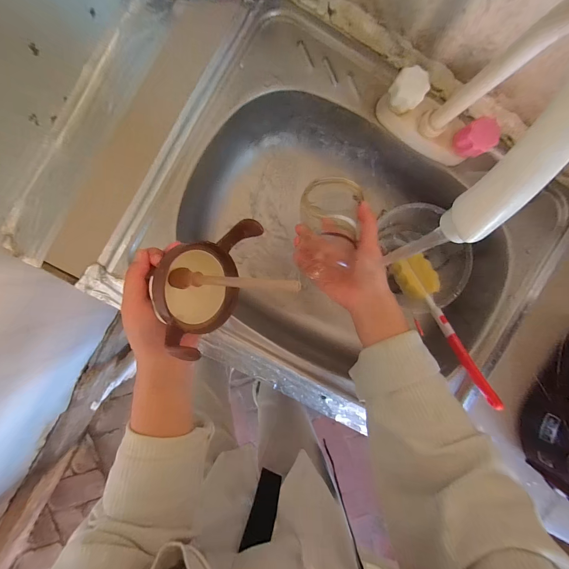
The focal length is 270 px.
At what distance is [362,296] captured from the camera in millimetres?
303

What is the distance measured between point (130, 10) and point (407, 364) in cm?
51.5

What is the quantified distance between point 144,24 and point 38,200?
25.1cm

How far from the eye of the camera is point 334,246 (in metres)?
0.316

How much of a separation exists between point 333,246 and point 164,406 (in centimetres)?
23.7

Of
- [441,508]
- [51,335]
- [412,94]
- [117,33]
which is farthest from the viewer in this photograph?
[51,335]

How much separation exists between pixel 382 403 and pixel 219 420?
1.333 feet

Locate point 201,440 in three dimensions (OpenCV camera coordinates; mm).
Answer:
(-91, 172, 307)

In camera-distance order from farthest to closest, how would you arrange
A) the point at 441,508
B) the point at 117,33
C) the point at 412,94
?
the point at 117,33 → the point at 412,94 → the point at 441,508

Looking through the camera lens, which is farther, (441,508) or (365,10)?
(365,10)

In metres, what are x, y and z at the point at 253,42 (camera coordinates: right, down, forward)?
(-0.038, -0.301, 0.337)

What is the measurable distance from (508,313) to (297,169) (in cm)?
38.6

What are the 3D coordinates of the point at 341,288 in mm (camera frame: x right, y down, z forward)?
(66, 5, 314)

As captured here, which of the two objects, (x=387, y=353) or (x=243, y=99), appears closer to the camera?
(x=387, y=353)

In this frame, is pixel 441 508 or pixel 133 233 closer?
pixel 441 508

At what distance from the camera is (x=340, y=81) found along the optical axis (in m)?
0.347

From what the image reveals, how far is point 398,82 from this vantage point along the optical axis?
297mm

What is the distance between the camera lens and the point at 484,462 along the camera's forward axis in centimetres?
23.8

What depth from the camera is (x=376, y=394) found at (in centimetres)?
28.7

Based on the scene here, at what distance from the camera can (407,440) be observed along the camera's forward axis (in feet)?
0.859

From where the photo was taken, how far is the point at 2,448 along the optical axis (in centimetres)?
58.3

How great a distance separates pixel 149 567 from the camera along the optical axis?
209 millimetres

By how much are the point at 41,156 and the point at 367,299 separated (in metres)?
0.424
